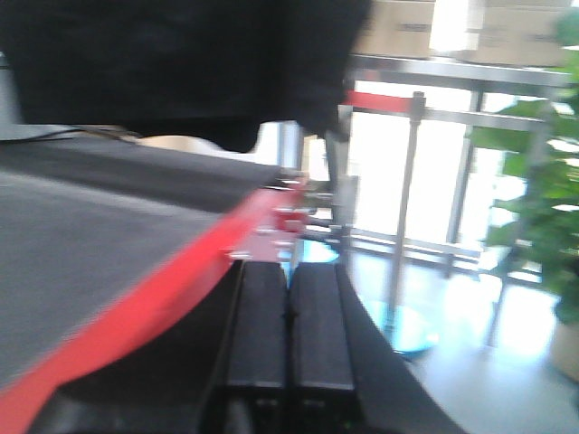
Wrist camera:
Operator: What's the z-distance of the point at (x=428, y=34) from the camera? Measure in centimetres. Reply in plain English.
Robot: 144.8 cm, roughly.
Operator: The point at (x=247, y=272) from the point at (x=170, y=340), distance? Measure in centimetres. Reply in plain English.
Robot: Close to 3.1 cm.
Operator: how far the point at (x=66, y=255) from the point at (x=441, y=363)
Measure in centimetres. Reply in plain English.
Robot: Approximately 141.2 cm.
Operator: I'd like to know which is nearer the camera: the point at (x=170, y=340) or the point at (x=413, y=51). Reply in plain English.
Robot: The point at (x=170, y=340).
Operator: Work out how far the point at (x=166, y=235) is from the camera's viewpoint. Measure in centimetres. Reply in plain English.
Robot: The depth is 47.6 cm.
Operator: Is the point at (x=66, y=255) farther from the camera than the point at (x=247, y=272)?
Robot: Yep
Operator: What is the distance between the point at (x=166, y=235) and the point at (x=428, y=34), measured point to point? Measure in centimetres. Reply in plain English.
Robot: Somewhere around 127.2 cm.
